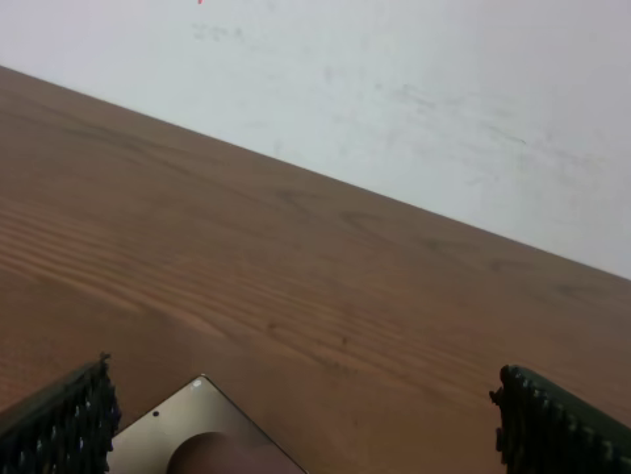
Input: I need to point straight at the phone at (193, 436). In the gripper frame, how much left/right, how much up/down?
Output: Go 7.1 centimetres left and 13.8 centimetres down.
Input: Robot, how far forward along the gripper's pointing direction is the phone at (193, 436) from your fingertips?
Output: I'd say 9.9 centimetres.
